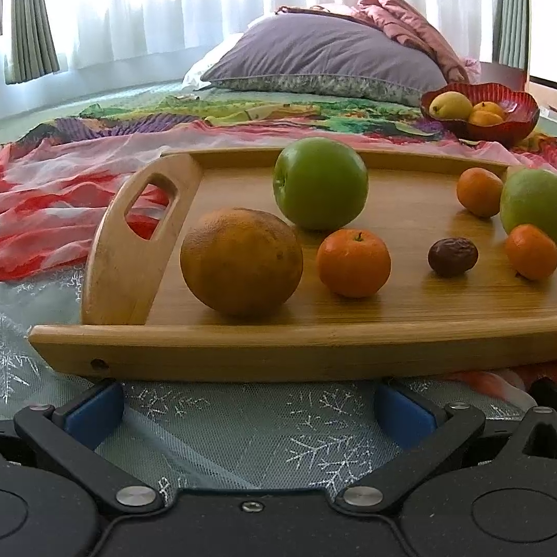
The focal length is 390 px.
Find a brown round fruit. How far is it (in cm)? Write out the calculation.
Position in the image: (240, 260)
Endpoints: (180, 253), (301, 272)
Span in the image = √((301 − 180)² + (272 − 253)²) = 122 px
Actual span ≈ 5.0 cm
Depth = focal length × actual span ÷ span in the image = 390 × 5.0 ÷ 122 = 16.0 cm
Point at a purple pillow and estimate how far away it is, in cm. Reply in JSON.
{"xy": [315, 54], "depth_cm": 85.2}
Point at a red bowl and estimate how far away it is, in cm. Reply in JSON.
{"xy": [519, 105], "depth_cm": 49.6}
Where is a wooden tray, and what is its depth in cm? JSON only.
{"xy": [125, 269], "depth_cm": 18.3}
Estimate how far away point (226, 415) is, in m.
0.136
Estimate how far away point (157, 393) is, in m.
0.144
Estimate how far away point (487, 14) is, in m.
1.194
